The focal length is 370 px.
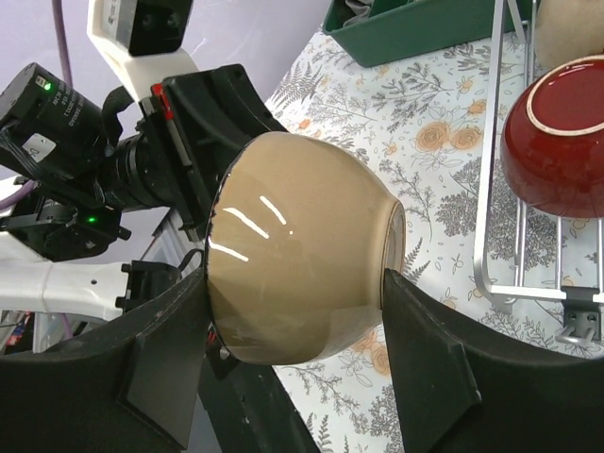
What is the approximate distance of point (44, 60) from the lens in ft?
1.806

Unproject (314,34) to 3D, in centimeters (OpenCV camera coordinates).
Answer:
(2.3, -36.5, 68.6)

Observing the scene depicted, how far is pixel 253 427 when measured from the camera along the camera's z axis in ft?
1.439

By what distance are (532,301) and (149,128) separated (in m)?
0.314

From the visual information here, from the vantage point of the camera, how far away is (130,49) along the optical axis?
20.4 centimetres

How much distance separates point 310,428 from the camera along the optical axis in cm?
39.1

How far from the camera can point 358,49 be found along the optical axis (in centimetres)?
51.1

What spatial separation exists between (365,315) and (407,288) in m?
0.028

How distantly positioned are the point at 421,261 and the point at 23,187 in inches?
14.34

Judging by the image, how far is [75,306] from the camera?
1.413 ft

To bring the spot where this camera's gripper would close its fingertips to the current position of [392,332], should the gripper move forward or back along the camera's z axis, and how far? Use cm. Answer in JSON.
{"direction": "back", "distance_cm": 2.4}

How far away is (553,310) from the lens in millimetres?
291

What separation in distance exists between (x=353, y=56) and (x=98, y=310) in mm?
476

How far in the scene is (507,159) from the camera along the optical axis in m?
0.271

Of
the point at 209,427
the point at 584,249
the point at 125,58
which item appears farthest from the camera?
the point at 209,427

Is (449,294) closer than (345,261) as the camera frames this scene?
No

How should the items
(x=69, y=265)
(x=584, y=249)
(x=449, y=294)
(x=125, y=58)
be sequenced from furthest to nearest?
(x=69, y=265)
(x=449, y=294)
(x=584, y=249)
(x=125, y=58)

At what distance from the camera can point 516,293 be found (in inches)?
9.83

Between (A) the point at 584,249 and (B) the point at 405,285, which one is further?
(A) the point at 584,249

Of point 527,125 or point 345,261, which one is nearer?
point 345,261

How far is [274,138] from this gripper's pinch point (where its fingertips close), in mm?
59

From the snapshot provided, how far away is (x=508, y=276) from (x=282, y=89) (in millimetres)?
522

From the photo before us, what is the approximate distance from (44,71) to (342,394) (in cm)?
36.7

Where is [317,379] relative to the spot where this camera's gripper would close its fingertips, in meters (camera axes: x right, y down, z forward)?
(0.018, 0.145, 0.259)

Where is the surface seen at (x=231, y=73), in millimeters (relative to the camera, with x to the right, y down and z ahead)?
(-44, -97, 228)

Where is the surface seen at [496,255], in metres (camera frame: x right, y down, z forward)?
(0.176, 0.022, 0.334)

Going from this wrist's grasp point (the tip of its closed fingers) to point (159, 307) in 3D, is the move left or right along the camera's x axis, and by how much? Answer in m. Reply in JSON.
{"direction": "left", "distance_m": 0.038}
